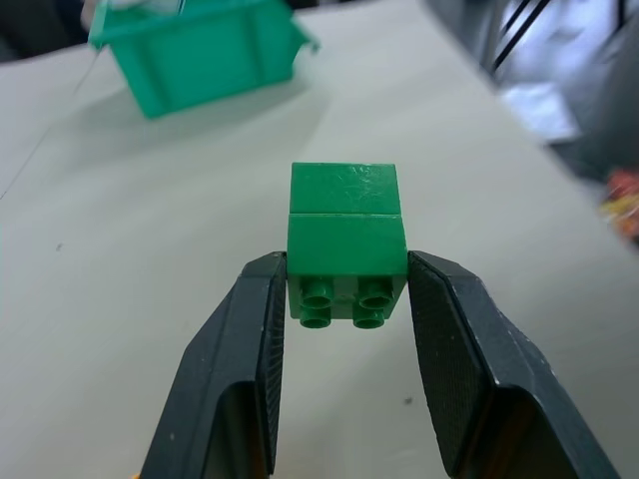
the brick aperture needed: 3 cm
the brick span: 4 cm
